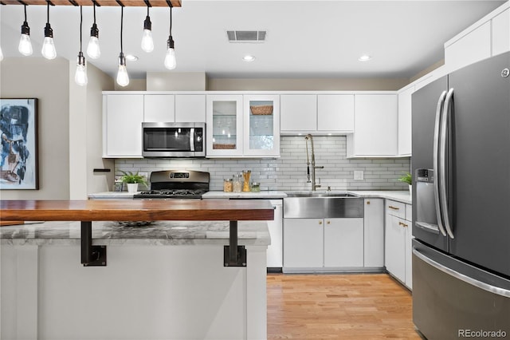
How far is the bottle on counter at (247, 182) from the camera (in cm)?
412.9
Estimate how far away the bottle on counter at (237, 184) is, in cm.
409.4
